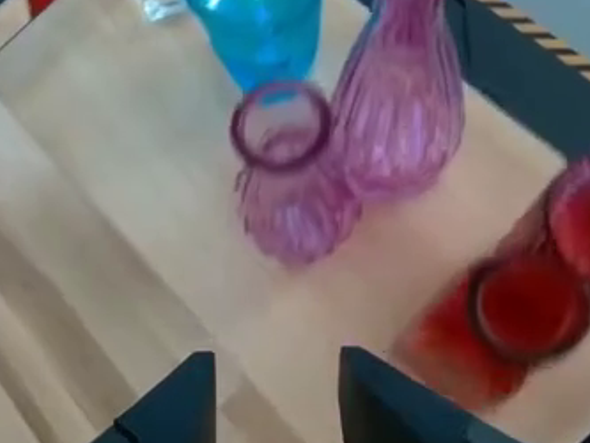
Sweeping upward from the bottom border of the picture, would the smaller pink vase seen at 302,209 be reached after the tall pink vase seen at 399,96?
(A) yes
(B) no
(B) no
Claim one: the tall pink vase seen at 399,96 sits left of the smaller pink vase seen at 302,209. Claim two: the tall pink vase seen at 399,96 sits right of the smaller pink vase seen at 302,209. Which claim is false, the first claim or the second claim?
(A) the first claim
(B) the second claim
(A) the first claim
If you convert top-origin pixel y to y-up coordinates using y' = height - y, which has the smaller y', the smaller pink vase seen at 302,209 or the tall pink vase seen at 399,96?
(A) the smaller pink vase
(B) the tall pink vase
(A) the smaller pink vase
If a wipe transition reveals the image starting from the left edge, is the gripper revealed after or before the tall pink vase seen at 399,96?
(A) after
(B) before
(B) before
